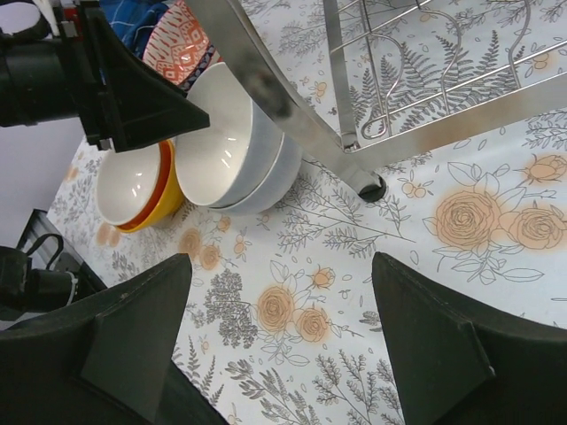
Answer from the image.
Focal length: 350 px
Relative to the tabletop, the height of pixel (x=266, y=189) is 2.1in.
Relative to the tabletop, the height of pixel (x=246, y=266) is 0.0in.
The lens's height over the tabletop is 10.0in.
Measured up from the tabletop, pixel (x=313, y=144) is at 3.7in.
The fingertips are 5.4in off the tabletop.
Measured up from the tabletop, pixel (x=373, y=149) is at 2.8in.
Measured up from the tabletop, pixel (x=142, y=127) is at 5.0in.
